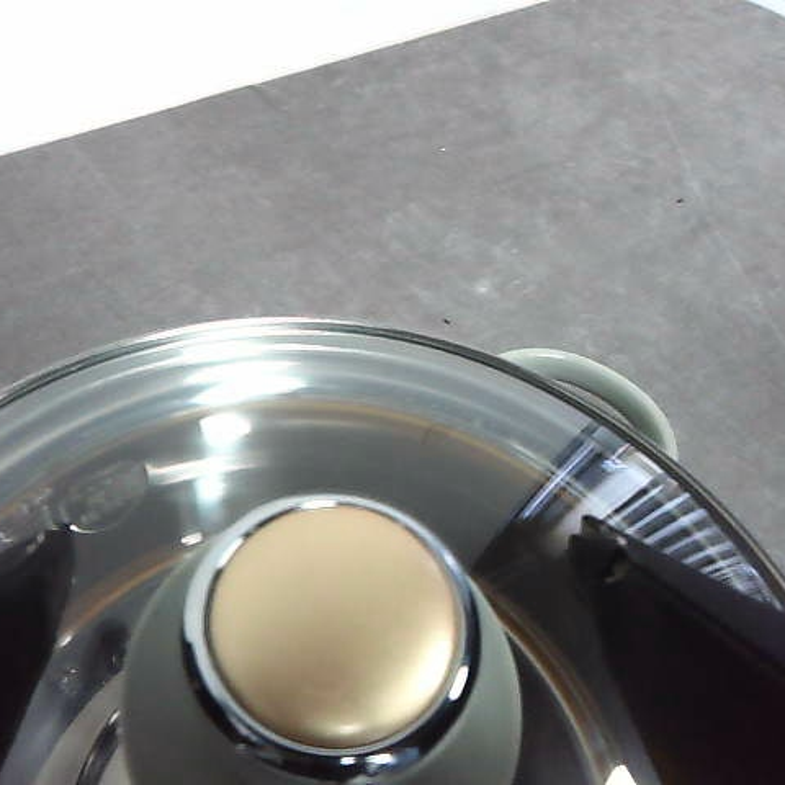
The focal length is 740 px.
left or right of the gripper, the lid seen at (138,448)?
Left
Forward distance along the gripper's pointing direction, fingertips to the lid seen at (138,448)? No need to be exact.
About 3in
